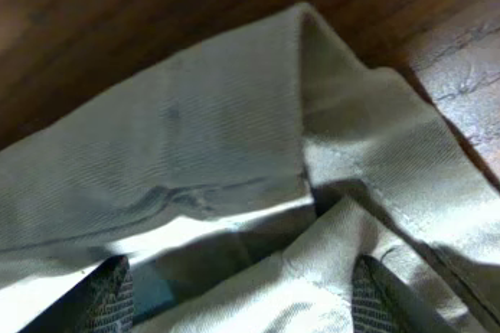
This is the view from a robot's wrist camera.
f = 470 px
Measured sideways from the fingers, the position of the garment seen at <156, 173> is 0.5 in to the left.
